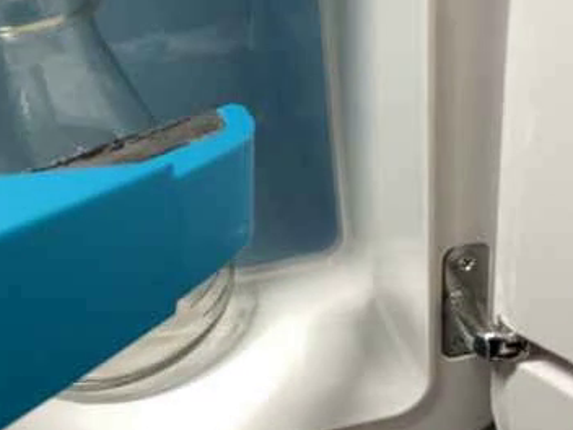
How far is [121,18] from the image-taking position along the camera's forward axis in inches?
12.92

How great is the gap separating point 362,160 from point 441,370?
65 millimetres

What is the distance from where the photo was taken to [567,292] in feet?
0.493

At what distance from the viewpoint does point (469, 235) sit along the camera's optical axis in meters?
0.170

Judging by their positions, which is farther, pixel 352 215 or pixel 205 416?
pixel 352 215

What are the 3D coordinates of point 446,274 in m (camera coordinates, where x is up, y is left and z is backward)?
(-0.015, -0.040, -0.178)

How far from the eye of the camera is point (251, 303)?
244 millimetres

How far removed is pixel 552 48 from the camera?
0.435 ft

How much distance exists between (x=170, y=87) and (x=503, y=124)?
232mm

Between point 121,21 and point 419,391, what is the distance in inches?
8.78

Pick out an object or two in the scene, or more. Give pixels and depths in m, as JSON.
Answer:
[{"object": "flask", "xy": [10, 10], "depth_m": 0.170}]

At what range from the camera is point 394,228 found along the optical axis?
197 millimetres

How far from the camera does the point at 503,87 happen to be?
0.147 meters

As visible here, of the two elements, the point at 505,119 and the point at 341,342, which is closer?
the point at 505,119

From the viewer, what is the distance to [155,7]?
0.328 meters

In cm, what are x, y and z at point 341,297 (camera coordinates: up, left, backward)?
(-2.8, -1.8, -24.0)

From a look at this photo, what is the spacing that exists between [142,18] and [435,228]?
21.2 cm

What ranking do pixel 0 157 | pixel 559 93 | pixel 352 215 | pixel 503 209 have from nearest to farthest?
1. pixel 559 93
2. pixel 503 209
3. pixel 0 157
4. pixel 352 215
